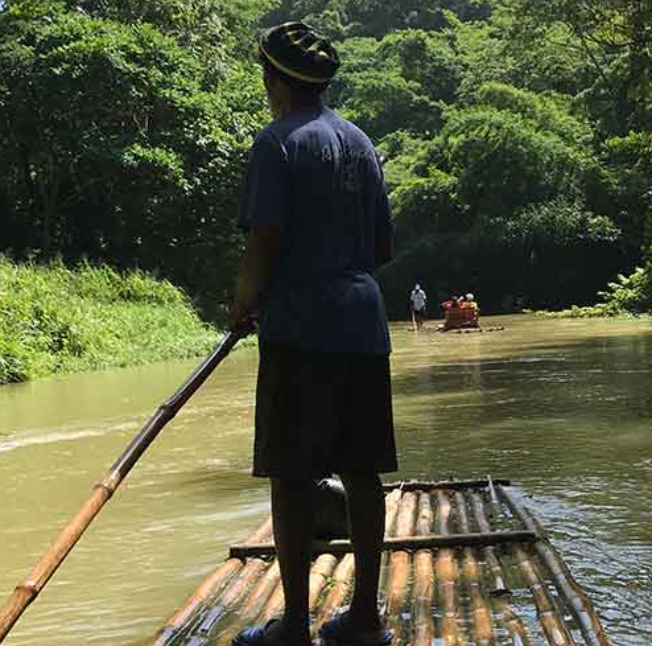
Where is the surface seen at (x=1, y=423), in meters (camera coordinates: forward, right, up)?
(10.32, -3.06, -0.95)

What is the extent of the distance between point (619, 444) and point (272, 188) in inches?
194

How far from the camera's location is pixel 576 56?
4146 cm

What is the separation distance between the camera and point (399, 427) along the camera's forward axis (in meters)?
8.91

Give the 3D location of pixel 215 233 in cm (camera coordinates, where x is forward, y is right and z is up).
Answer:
(2704, -277, 228)

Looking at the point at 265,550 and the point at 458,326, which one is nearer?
the point at 265,550

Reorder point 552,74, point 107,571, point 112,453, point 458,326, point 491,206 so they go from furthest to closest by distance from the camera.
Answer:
1. point 552,74
2. point 491,206
3. point 458,326
4. point 112,453
5. point 107,571

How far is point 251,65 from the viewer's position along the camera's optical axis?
35.4 m

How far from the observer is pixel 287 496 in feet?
9.28

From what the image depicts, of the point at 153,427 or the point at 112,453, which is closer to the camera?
the point at 153,427

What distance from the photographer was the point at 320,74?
2980mm

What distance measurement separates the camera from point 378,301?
290 cm

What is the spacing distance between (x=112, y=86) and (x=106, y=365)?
9.34 metres

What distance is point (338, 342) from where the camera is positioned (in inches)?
110

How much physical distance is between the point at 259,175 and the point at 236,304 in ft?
1.15

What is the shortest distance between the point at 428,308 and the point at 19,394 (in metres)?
23.3

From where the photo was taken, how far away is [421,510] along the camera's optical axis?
15.7 feet

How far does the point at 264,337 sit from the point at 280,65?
0.77 meters

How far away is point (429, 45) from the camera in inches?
1995

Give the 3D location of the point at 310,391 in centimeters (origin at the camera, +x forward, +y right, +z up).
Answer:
(280, -4, -18)

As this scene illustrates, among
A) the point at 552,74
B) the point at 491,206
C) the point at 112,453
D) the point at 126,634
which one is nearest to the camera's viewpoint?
the point at 126,634

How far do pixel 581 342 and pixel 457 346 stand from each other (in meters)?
2.41

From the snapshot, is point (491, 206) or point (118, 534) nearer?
point (118, 534)
